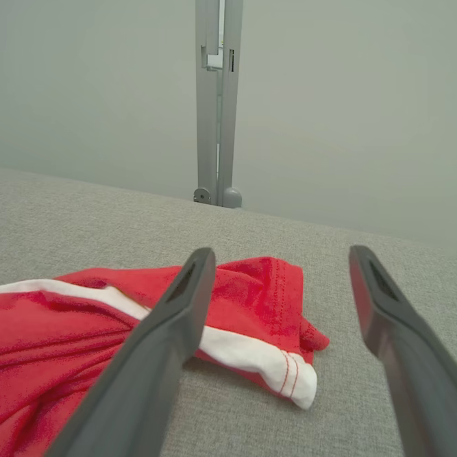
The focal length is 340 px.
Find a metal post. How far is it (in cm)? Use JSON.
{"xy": [218, 94], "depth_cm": 62.9}
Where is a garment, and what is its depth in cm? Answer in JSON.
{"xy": [3, 347], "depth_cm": 15.8}
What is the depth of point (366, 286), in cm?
8.7
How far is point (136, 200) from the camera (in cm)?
39.2
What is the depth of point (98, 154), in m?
0.729
